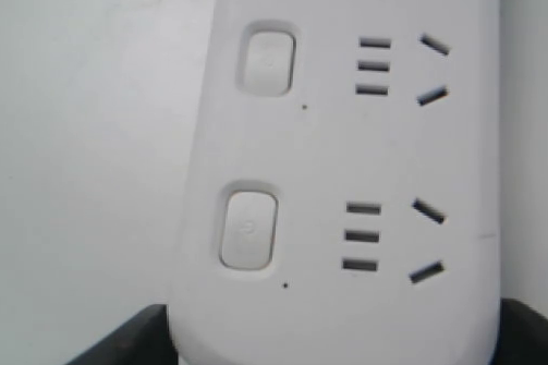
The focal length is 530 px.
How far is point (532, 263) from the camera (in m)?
0.144
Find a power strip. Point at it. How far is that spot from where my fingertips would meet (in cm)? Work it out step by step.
Where the fingertips would meet: at (334, 362), depth ≈ 12.0 cm
Power strip: at (337, 257), depth ≈ 10.4 cm
Ahead = object depth - fingertip depth = 10.4 - 12.0 = -1.6 cm
Right of the fingertips ≈ 0.0 cm
Down from the fingertips ≈ -2.4 cm
Total distance = √(ahead² + right² + down²) = √((-1.6)² + 0.0² + (-2.4)²) = 2.9 cm
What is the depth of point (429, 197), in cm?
10.7
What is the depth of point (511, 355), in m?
0.105
